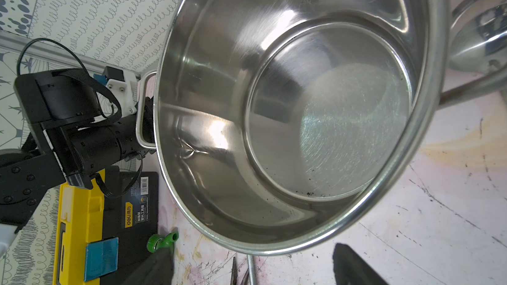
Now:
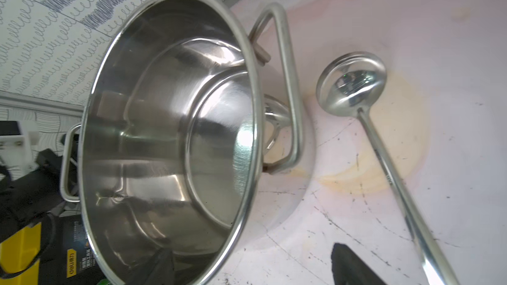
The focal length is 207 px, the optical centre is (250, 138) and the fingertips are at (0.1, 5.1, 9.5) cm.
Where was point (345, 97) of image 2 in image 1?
[481, 41]
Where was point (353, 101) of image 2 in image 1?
[491, 48]
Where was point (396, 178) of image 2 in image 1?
out of view
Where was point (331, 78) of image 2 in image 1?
[469, 14]
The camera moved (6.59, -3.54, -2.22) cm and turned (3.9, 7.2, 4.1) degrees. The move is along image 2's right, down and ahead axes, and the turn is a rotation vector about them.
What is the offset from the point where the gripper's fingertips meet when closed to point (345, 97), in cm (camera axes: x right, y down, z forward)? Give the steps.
Match in image 1: (481, 41)
Lens distortion: small
Without the rotation = (481, 41) rotated by (-3.9, -7.2, -4.1) degrees = (419, 54)
Shift in x = 419 - 345 = 74 px
Pixels from centre = 419 - 250 = 169 px
Depth = (focal length · move right - pixels from centre · move ahead) / shift = (207 · 6.59 - 169 · (-2.22)) / 74 = (1364.13 - (-375.18)) / 74 = 1739.31 / 74 = 23.5 cm
Right of the camera ≈ 10.8 cm
Down from the camera ≈ -4.4 cm
From the fingertips = (right, down, depth) - fingertips = (10.8, -4.4, 23.5) - (0.1, 5.1, 9.5) = (10.7, -9.5, 14.0) cm
Between the fingers? no
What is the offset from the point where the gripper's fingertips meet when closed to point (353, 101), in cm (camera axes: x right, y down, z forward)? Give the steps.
Match in image 1: (491, 48)
Lens distortion: small
Without the rotation = (491, 48) rotated by (-3.9, -7.2, -4.1) degrees = (427, 60)
Shift in x = 427 - 353 = 74 px
Pixels from centre = 427 - 250 = 177 px
Depth = (focal length · move right - pixels from centre · move ahead) / shift = (207 · 6.59 - 177 · (-2.22)) / 74 = (1364.13 - (-392.94)) / 74 = 1757.07 / 74 = 23.7 cm
Right of the camera ≈ 11.8 cm
Down from the camera ≈ -4.0 cm
From the fingertips = (right, down, depth) - fingertips = (11.8, -4.0, 23.7) - (0.1, 5.1, 9.5) = (11.7, -9.1, 14.2) cm
Between the fingers? no
